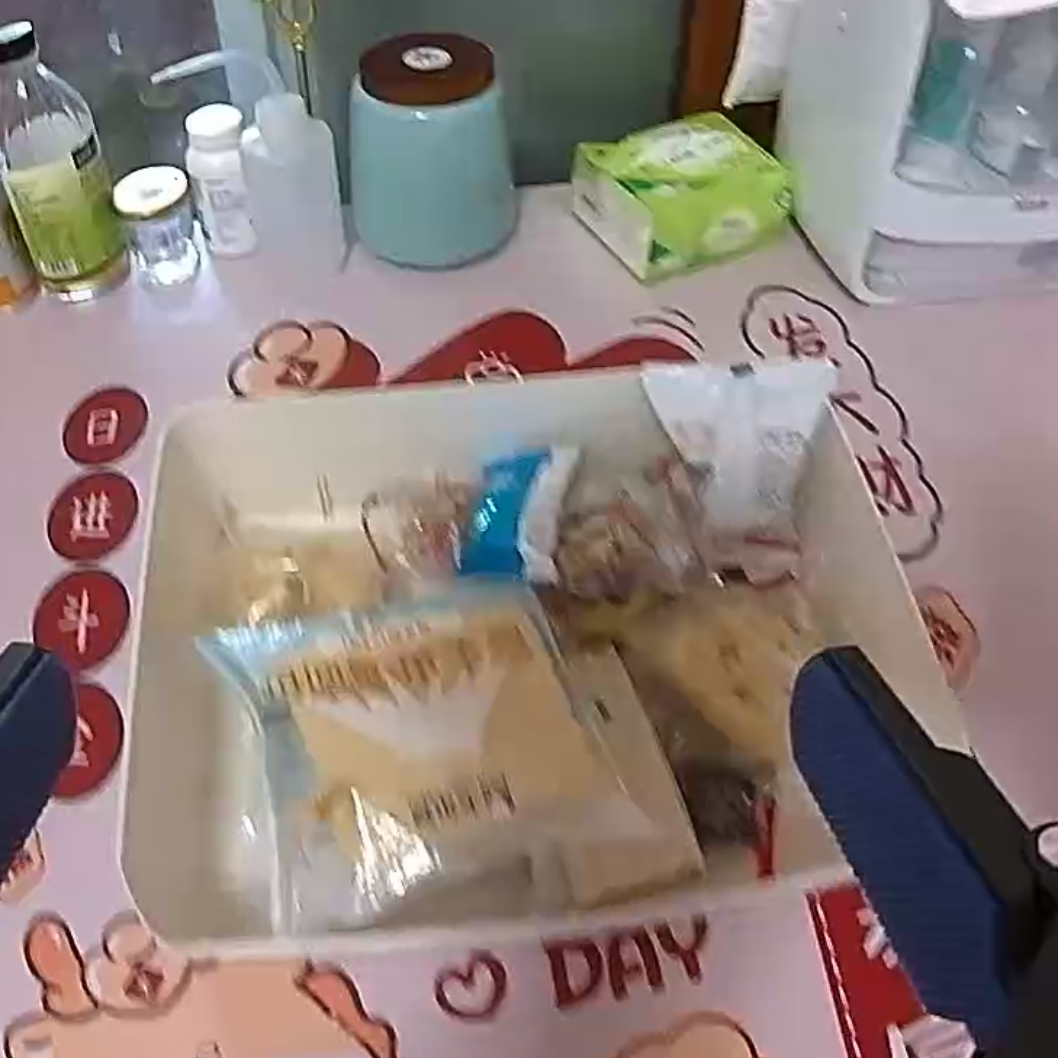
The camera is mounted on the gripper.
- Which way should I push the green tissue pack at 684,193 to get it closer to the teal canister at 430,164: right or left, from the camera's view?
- Left.
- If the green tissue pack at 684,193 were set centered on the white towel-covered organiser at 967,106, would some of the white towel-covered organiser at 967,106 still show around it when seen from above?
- Yes.
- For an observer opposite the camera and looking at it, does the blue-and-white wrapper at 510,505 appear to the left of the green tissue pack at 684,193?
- No.
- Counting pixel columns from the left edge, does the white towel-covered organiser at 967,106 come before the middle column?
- No.
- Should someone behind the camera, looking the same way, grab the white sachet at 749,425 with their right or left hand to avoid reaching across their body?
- Right.
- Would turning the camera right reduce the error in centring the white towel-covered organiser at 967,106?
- Yes.
